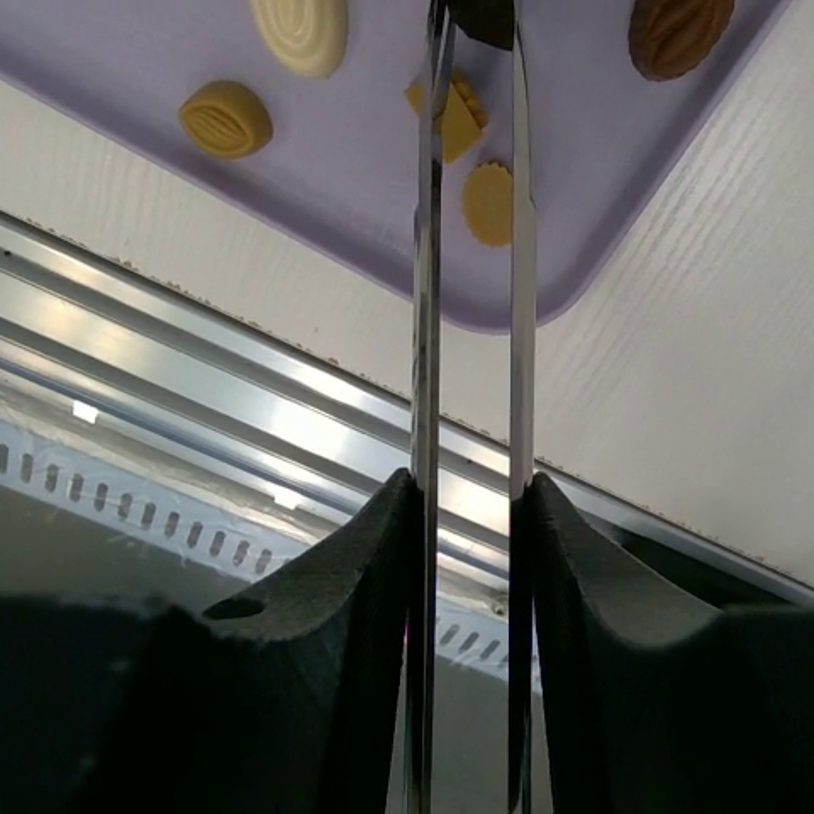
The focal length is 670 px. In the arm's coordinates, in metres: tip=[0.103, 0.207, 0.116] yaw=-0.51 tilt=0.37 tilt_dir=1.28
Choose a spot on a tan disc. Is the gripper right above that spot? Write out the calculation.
Tan disc: pixel (487, 202)
Where the gripper would land: (499, 321)
Offset right in the picture ≈ -0.005 m
Offset up in the picture ≈ 0.043 m
Picture right, in the arm's axes = (cos(yaw), sin(yaw)) = (cos(-0.51), sin(-0.51)) = (0.873, -0.488)
Picture up, in the arm's axes = (-sin(yaw), cos(yaw)) = (0.488, 0.873)
Move = offset right * picture right + offset up * picture up = -0.005 * (0.873, -0.488) + 0.043 * (0.488, 0.873) = (0.017, 0.040) m
Target = tip + move = (0.103, 0.207) + (0.017, 0.040) = (0.120, 0.247) m
Distance to move = sqrt(0.017^2 + 0.040^2) = 0.043 m
Lined up (within 0.02 m)? 0.043 >= 0.02, so no
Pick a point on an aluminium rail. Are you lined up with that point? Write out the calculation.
Aluminium rail: pixel (194, 324)
Where the gripper would land: (499, 321)
Offset right in the picture ≈ -0.117 m
Offset up in the picture ≈ -0.009 m
Picture right, in the arm's axes = (cos(yaw), sin(yaw)) = (cos(-0.51), sin(-0.51)) = (0.873, -0.488)
Picture up, in the arm's axes = (-sin(yaw), cos(yaw)) = (0.488, 0.873)
Move = offset right * picture right + offset up * picture up = -0.117 * (0.873, -0.488) + (-0.009) * (0.488, 0.873) = (-0.107, 0.049) m
Target = tip + move = (0.103, 0.207) + (-0.107, 0.049) = (-0.004, 0.256) m
Distance to move = sqrt((-0.107)^2 + 0.049^2) = 0.118 m
Lined up (within 0.02 m)? 0.118 >= 0.02, so no
